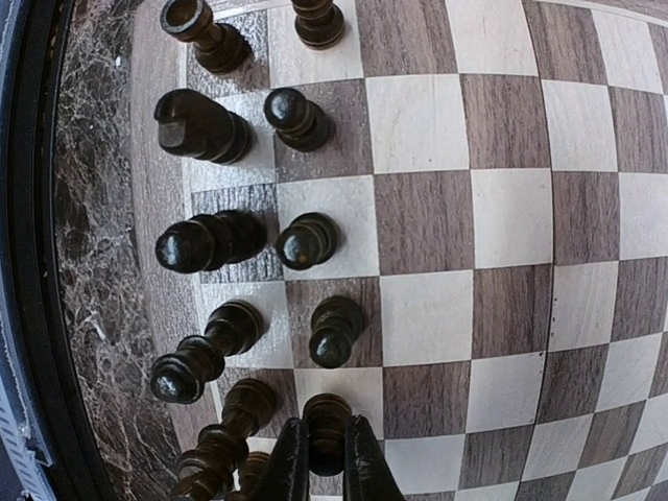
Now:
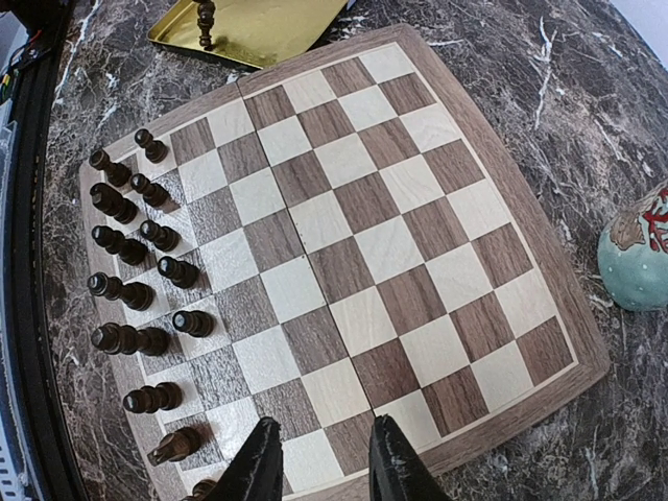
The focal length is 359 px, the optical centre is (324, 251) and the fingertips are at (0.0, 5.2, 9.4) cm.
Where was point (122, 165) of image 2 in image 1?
[232, 26]
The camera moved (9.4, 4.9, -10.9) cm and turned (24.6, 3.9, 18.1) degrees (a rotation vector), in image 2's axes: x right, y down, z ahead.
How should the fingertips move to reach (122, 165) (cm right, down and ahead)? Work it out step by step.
In image 1: (232, 26)
Lens distortion: significant, but it mostly cancels in the depth
Without the rotation = (232, 26) rotated by (-24.6, -3.9, -18.1) degrees = (184, 236)
Disparity in y = 236 − 165 = 71 px
Pixels from centre = 236 − 251 = -15 px
Depth = (focal length × move down − pixels from centre × move ahead) ÷ disparity = (359 × 4.9 − (-15) × (-10.9)) ÷ 71 = (1759.1 − 163.5) ÷ 71 = 1595.6 ÷ 71 = 22.5 cm
Right of the camera ≈ -14.5 cm
Down from the camera ≈ -6.2 cm
From the fingertips = (right, down, depth) − fingertips = (-14.5, -6.2, 22.5) − (0.0, 5.2, 9.4) = (-14.5, -11.4, 13.1) cm
Between the fingers? no
